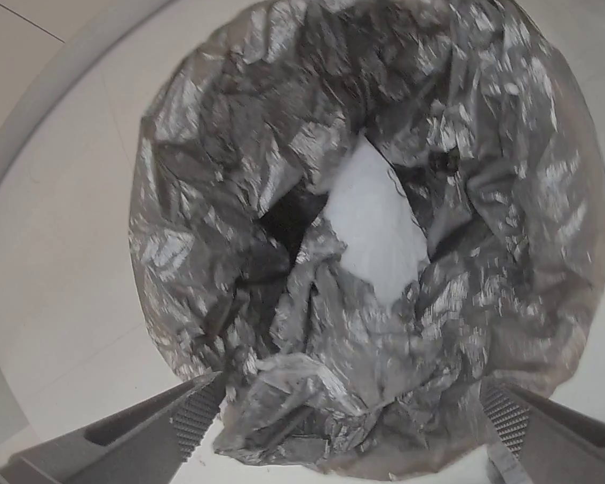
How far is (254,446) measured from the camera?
10.7 cm

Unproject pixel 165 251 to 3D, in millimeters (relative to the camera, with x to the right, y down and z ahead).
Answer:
(-60, 4, 115)

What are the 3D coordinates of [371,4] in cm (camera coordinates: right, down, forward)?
(2.6, -10.5, 9.6)

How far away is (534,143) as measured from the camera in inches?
3.45

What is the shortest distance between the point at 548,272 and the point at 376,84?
13.4 cm

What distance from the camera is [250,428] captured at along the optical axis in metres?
0.110

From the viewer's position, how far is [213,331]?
124mm

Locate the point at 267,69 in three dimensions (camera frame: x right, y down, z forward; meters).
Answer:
(-0.018, -0.078, 0.114)

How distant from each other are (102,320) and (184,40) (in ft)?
1.564

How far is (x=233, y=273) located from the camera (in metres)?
0.136

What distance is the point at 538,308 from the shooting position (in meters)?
0.101

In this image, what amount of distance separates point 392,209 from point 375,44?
0.098 m

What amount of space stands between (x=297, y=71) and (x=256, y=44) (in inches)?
0.99

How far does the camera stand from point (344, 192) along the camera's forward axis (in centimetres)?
17.5

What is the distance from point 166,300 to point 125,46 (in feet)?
1.727

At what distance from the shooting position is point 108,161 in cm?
40.3

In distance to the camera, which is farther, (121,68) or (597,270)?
(121,68)

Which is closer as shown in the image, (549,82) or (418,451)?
(549,82)

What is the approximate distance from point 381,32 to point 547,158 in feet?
0.318

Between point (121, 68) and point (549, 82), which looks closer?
point (549, 82)

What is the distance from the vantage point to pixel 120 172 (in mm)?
399
